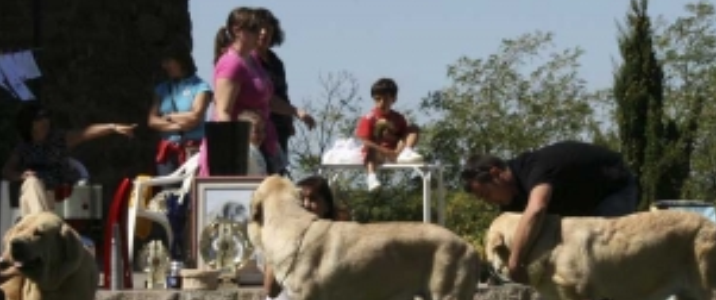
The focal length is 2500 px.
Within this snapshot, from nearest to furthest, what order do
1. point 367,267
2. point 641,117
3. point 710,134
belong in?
point 367,267 → point 641,117 → point 710,134

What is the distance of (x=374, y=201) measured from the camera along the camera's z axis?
2192 cm

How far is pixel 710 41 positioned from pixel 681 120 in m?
1.71

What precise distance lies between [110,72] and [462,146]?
500cm

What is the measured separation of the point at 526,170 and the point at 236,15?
3.27 metres

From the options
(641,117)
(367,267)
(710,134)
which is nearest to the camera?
(367,267)

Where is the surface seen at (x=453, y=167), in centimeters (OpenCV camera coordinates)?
(112, 21, 2944)

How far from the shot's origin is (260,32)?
17566mm

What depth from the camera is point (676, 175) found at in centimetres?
2678

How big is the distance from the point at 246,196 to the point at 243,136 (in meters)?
0.49

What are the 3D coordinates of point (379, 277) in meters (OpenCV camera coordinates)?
(0.12, 0.73, 14.31)

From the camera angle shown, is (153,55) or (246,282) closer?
(246,282)

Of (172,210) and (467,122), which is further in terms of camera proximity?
(467,122)

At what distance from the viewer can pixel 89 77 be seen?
1081 inches

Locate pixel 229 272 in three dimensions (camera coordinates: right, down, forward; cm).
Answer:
(-87, 83, 1698)

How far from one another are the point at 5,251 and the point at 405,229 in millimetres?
2286

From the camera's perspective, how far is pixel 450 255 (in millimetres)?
14351

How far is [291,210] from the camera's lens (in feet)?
47.4

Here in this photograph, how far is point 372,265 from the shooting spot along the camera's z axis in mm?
14270

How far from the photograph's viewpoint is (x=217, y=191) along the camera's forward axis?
17.0 m

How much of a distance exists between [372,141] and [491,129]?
11000 mm

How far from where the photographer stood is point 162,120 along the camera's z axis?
1881 centimetres
